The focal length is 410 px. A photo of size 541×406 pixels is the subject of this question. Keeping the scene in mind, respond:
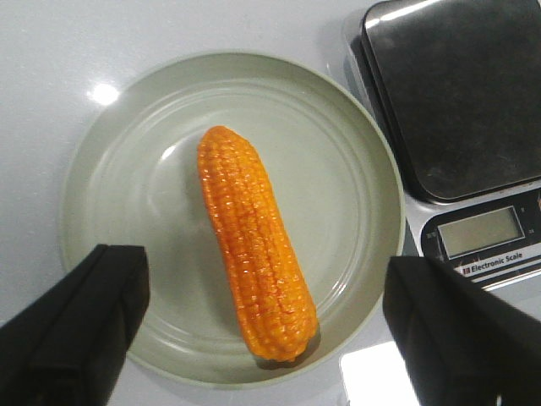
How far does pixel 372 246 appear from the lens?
10.09 inches

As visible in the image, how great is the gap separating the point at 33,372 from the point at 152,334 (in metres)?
0.169

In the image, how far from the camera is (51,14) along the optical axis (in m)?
0.286

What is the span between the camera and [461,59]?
273 mm

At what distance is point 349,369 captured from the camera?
252 millimetres

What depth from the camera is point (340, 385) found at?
0.818ft

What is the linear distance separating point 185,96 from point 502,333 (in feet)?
0.755

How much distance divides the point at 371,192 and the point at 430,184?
0.117ft

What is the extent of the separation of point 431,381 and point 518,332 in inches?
0.70

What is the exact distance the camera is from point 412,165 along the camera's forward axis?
0.817 ft

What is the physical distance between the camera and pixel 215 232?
22.2cm

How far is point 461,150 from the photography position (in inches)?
10.08

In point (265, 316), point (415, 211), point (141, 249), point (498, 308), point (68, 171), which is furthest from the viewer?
point (415, 211)

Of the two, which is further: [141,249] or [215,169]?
[215,169]

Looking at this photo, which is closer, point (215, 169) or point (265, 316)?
point (265, 316)

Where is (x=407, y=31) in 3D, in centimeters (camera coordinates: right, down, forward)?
(8.9, -10.0, 27.3)

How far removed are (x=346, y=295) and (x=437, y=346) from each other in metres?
0.179

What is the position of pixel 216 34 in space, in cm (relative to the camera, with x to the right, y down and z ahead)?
(-3.9, -10.7, 29.7)

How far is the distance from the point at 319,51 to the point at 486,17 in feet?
0.376

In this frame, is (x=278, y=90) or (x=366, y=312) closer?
(x=366, y=312)

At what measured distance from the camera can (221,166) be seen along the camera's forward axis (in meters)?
0.230

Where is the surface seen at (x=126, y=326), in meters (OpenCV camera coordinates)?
(-0.032, 0.031, 0.092)

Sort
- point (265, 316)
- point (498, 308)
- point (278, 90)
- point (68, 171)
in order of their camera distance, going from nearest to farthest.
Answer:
point (498, 308), point (265, 316), point (68, 171), point (278, 90)
